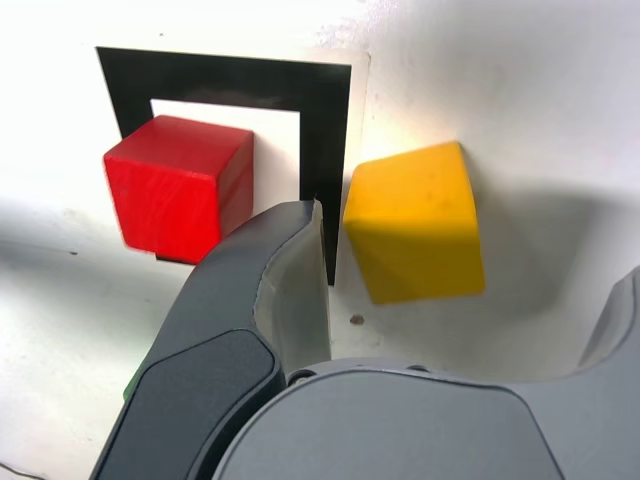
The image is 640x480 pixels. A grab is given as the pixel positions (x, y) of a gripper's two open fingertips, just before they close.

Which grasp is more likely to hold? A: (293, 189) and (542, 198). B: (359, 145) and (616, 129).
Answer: A

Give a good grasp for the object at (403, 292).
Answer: [[335, 226], [503, 198]]

